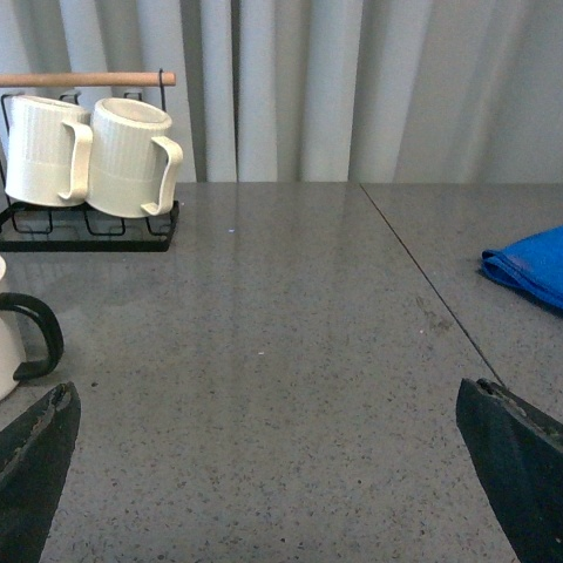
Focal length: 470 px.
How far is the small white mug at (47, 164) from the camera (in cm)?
46.1
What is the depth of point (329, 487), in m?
0.261
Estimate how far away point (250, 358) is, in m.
0.362
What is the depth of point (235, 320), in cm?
40.8
